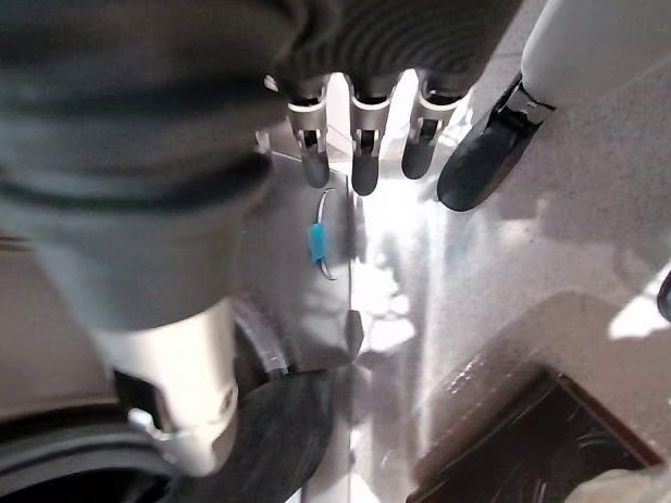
* **point (603, 256) vs point (137, 395) farther:** point (603, 256)
* **point (466, 356) distance from viewpoint (centimetres):** 52.2
* **closer: point (171, 193) or point (436, 240):** point (171, 193)
* **point (537, 346) camera depth (centimetres):** 48.4
* **sensor-to-point (266, 163) distance (centimetres):** 6.9
* **point (266, 163)–point (137, 395) distance (centimetres):** 7.2
* **spatial distance point (537, 346) to point (466, 356) (centimetres):** 9.5
